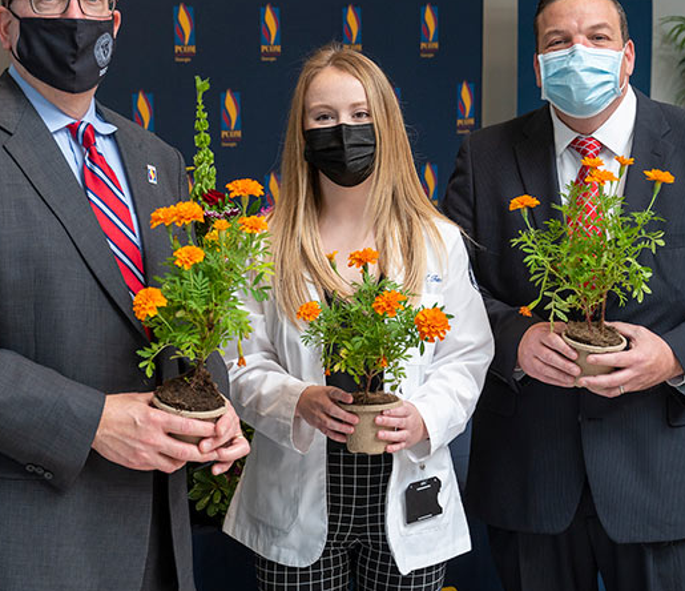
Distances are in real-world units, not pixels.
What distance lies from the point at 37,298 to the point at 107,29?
0.52m

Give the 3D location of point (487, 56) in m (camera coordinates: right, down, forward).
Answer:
(0.91, -1.51, 6.31)

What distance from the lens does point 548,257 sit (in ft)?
6.93

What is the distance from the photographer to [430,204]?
230 cm

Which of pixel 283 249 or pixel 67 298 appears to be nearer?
pixel 67 298

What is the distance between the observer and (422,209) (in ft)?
7.45

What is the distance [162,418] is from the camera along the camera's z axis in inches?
64.3

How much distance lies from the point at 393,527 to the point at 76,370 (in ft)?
2.47

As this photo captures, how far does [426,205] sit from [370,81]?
0.31 metres

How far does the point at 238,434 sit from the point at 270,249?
1.86ft

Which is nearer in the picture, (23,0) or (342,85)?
(23,0)

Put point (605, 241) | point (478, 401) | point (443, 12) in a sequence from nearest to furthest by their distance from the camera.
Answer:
point (605, 241), point (478, 401), point (443, 12)

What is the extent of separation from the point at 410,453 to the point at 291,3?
159 inches

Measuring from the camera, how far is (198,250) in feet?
5.21

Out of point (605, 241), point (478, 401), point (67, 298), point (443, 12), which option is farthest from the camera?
point (443, 12)

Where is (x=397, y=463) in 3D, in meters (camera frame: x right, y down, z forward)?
(0.11, 0.35, 2.09)

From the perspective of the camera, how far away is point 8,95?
1.75 m

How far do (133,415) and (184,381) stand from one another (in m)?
0.11

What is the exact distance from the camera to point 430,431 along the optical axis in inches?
81.2

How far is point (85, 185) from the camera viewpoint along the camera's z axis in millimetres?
1792

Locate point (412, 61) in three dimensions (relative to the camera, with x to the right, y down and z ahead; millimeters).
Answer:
(411, -1362, 5831)

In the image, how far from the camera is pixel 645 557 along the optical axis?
2252 mm

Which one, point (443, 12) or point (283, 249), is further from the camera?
point (443, 12)
